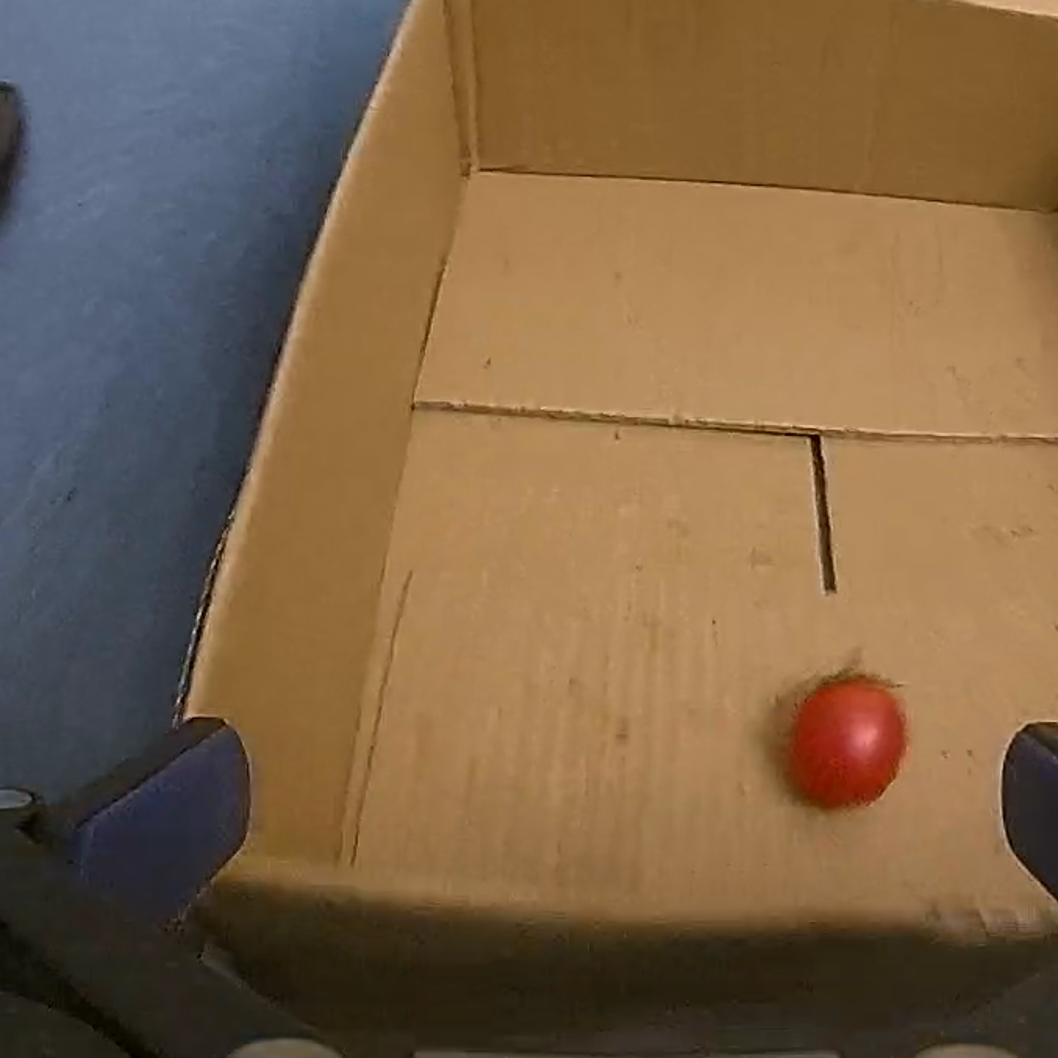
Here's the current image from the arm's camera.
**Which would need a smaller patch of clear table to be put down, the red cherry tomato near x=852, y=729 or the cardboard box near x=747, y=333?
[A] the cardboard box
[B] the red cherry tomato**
[B] the red cherry tomato

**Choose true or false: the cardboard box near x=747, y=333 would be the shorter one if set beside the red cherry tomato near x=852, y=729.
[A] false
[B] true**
[A] false

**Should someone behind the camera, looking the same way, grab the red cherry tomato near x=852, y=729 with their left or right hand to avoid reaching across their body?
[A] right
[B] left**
[A] right

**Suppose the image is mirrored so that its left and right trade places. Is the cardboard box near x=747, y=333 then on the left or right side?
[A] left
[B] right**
[A] left

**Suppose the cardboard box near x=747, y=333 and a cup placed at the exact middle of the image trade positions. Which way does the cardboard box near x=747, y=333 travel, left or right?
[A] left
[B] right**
[A] left

